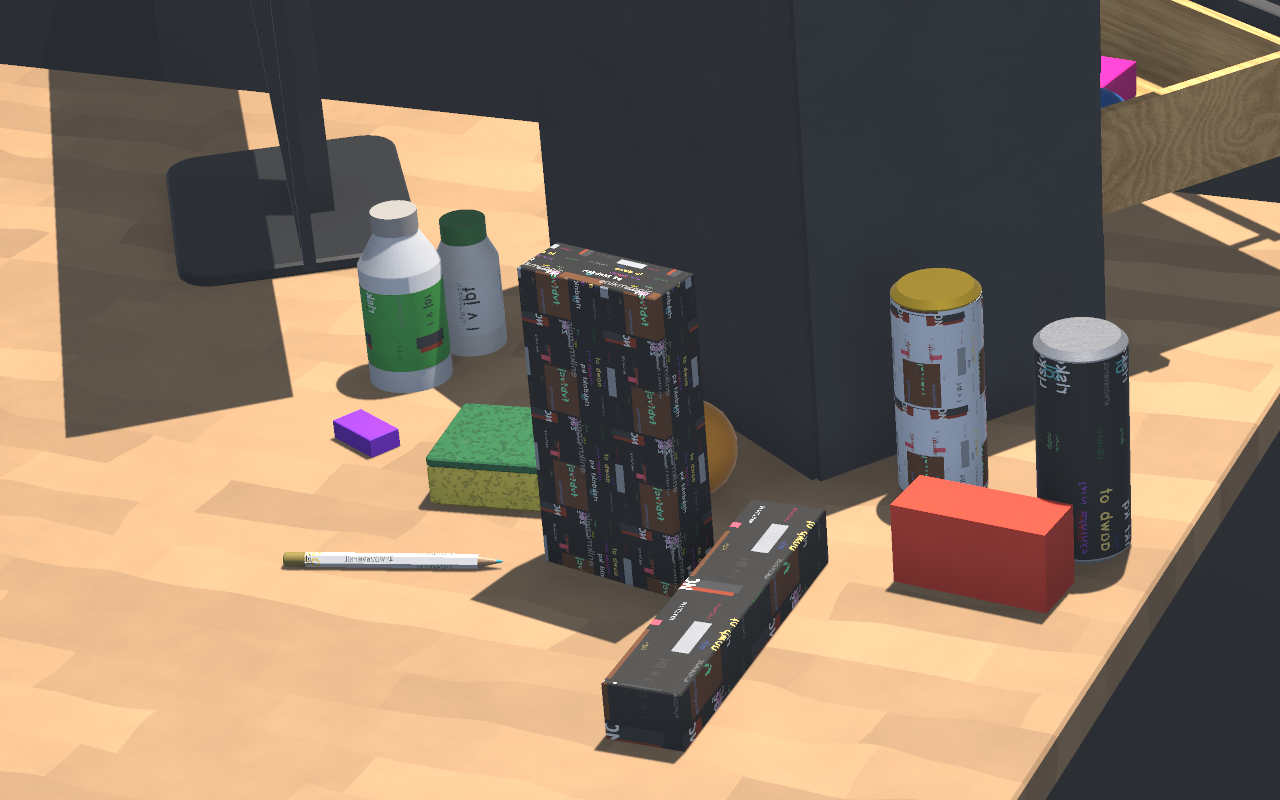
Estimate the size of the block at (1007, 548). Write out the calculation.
Actual span ≈ 10.4 cm
Opposite edges: (891, 526), (1073, 561)
Apparent span = √((1073 − 891)² + (561 − 526)²) = 185 px
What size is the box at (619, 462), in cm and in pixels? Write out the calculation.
Actual span ≈ 19.4 cm
Opposite edges: (604, 253), (628, 584)
Apparent span = √((628 − 604)² + (584 − 253)²) = 332 px
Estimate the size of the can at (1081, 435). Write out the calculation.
Actual span ≈ 14.1 cm
Opposite edges: (1080, 317), (1084, 563)
Apparent span = √((1084 − 1080)² + (563 − 317)²) = 246 px
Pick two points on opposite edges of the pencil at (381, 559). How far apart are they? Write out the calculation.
Actual span ≈ 13.0 cm
Opposite edges: (283, 559), (502, 561)
Apparent span = √((502 − 283)² + (561 − 559)²) = 219 px
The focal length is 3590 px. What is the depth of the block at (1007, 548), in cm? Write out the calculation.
Distance = focal length × actual span ÷ apparent span = 3590 × 10.4 ÷ 185 = 201.8 cm
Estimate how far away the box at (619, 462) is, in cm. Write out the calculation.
Distance = focal length × actual span ÷ apparent span = 3590 × 19.4 ÷ 332 = 209.8 cm
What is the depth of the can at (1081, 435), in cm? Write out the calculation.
Distance = focal length × actual span ÷ apparent span = 3590 × 14.1 ÷ 246 = 205.8 cm
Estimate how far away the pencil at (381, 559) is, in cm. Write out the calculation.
Distance = focal length × actual span ÷ apparent span = 3590 × 13.0 ÷ 219 = 213.1 cm
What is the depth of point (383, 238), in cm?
226.9
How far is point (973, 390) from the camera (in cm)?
208.2
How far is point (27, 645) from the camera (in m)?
2.046
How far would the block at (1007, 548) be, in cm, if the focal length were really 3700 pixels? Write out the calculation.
Distance = focal length × actual span ÷ apparent span = 3700 × 10.4 ÷ 185 = 208.0 cm
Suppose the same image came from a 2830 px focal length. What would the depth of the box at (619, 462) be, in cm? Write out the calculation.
Distance = focal length × actual span ÷ apparent span = 2830 × 19.4 ÷ 332 = 165.4 cm
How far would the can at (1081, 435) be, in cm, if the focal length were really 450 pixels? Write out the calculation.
Distance = focal length × actual span ÷ apparent span = 450 × 14.1 ÷ 246 = 25.8 cm
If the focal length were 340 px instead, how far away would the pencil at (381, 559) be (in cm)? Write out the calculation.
Distance = focal length × actual span ÷ apparent span = 340 × 13.0 ÷ 219 = 20.2 cm
